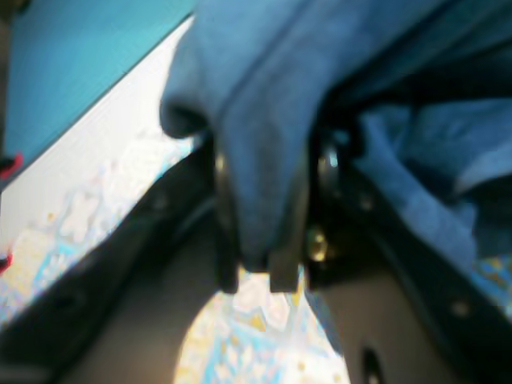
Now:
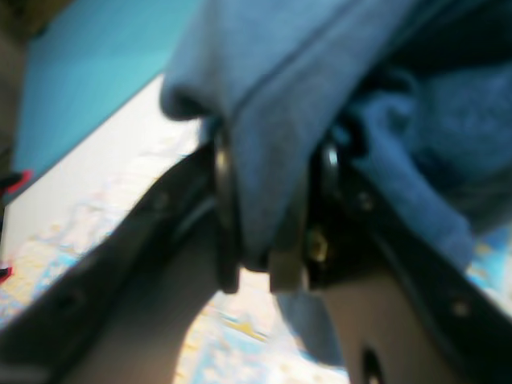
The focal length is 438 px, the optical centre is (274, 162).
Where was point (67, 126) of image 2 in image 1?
[58, 108]
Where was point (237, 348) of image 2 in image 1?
[249, 344]
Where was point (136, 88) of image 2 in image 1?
[128, 66]
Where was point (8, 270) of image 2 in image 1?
[7, 260]
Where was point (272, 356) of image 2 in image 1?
[287, 353]
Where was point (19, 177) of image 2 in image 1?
[12, 162]
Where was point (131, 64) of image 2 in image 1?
[122, 39]
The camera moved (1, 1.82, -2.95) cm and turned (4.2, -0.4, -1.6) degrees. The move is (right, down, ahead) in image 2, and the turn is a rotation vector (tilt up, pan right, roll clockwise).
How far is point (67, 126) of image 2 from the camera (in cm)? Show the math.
In image 1: (58, 108)
Lens distortion: small
With the camera's turn undone = (58, 108) rotated by (-4.2, 0.4, 1.6) degrees = (64, 135)
Disparity in y = 135 - 126 = 9 px, too small to triangulate
Depth by eye ~ 91.4 cm
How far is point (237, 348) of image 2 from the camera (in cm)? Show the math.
In image 1: (249, 344)
Lens distortion: small
With the camera's turn undone = (249, 344) rotated by (-4.2, 0.4, 1.6) degrees = (246, 382)
Disparity in y = 382 - 348 = 34 px
Pixels from centre = 382 - 162 = 220 px
Depth = (focal length * move down - pixels from centre * move ahead) / disparity = (438 * 1.82 - 220 * (-2.95)) / 34 = (797.16 - (-649)) / 34 = 1446.16 / 34 = 42.5 cm
